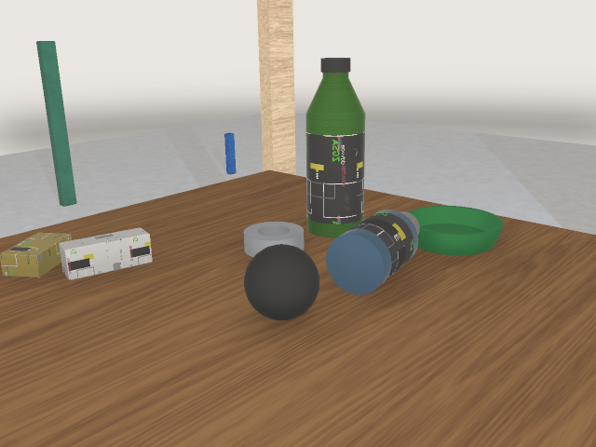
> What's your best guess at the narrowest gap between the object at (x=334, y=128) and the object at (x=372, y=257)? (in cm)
5.3
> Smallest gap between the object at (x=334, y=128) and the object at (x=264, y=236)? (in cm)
2.8
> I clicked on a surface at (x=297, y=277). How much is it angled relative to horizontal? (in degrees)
63
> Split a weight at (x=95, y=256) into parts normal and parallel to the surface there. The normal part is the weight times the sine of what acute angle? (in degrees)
0
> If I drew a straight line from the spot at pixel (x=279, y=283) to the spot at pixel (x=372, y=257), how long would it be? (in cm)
9.1
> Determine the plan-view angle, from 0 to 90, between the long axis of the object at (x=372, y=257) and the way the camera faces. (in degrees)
31
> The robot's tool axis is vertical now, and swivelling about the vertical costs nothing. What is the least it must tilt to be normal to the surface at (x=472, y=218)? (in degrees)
76
